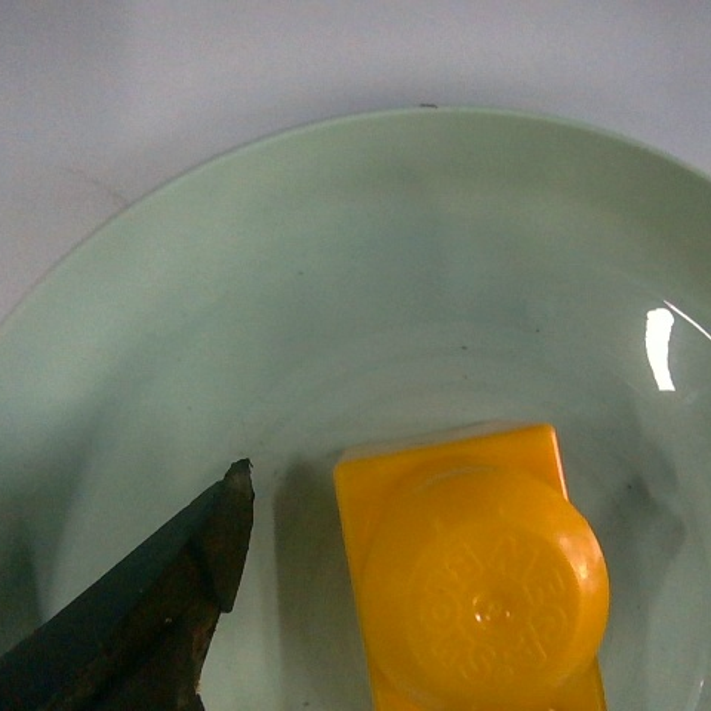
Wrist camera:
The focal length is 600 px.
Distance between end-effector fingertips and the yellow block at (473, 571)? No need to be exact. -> Around 3cm to the yellow block at (473, 571).
